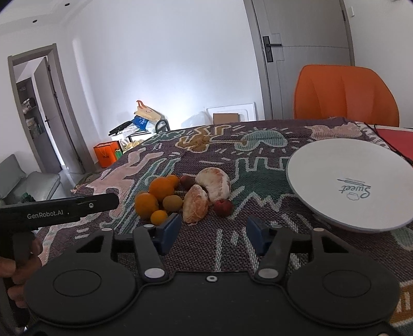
[request] 52cm — is the white plate at pixel (x=349, y=181) closer than that to the camera?
[reply] Yes
[request] 20cm — is the orange chair at pixel (x=344, y=95) closer than that to the camera?
[reply] No
[request] 300cm — is pixel (x=125, y=25) closer than that to the camera?
[reply] Yes
